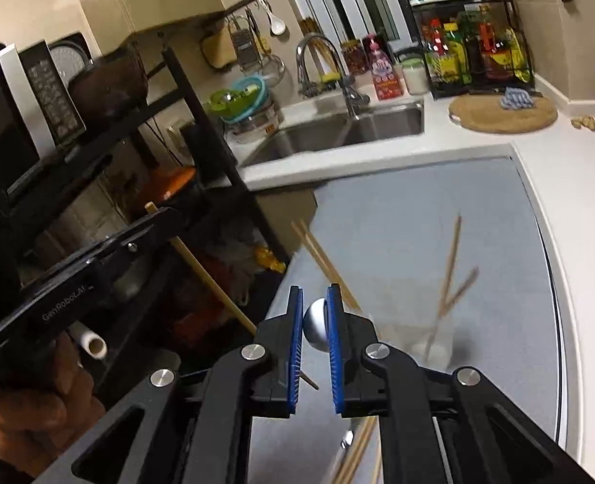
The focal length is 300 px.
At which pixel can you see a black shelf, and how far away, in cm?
(87,139), 53.1 cm

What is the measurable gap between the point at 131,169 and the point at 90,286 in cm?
104.3

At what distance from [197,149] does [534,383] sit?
1.131 m

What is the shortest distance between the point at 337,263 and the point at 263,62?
1084mm

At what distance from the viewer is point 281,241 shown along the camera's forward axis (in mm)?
1110

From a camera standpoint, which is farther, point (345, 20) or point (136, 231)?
point (345, 20)

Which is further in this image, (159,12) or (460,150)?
(159,12)

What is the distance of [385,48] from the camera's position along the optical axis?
3.145ft

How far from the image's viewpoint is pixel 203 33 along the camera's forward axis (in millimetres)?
1147

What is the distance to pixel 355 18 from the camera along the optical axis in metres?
0.995

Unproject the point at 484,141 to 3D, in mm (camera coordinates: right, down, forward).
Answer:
(457, -242, 590)

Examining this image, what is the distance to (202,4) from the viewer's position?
0.921 meters

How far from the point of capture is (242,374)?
0.073m

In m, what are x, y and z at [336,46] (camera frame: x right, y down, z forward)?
(0.165, -0.879, 1.114)

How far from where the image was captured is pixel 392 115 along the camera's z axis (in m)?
0.986

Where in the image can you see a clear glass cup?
[430, 337]

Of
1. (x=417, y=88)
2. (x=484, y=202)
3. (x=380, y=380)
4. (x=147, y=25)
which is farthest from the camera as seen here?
(x=417, y=88)

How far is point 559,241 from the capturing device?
1.048 ft

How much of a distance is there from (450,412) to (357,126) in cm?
108.6

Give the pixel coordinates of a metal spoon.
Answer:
(315,326)
